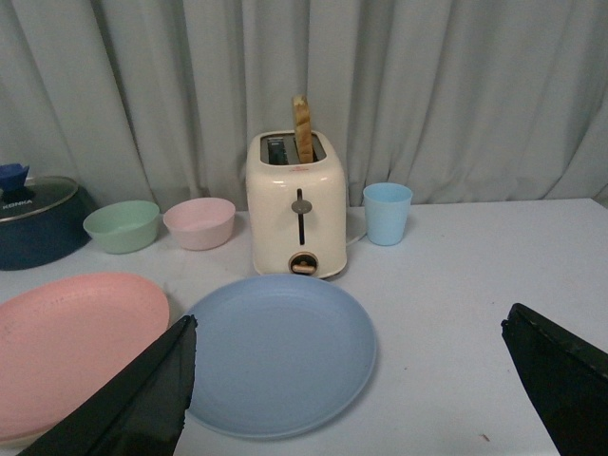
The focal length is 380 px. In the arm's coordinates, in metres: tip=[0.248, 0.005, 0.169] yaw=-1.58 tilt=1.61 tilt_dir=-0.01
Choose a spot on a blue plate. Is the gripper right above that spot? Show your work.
Blue plate: at (286, 342)
Where the gripper would land: below the image
Offset right in the image ≈ -0.038 m
Offset up in the image ≈ 0.253 m
Image right, in the arm's axes = (cos(yaw), sin(yaw)) = (cos(-1.58), sin(-1.58)) = (-0.009, -1.000)
Image up, in the arm's axes = (-sin(yaw), cos(yaw)) = (1.000, -0.009)
Move = offset right × image right + offset up × image up = -0.038 × (-0.009, -1.000) + 0.253 × (1.000, -0.009) = (0.253, 0.036) m
Goal = tip + move = (0.248, 0.005) + (0.253, 0.036) = (0.501, 0.041) m
Distance to move = √(0.253² + 0.036²) = 0.256 m
Lined up (within 0.02 m)? 0.256 ≥ 0.02, so no
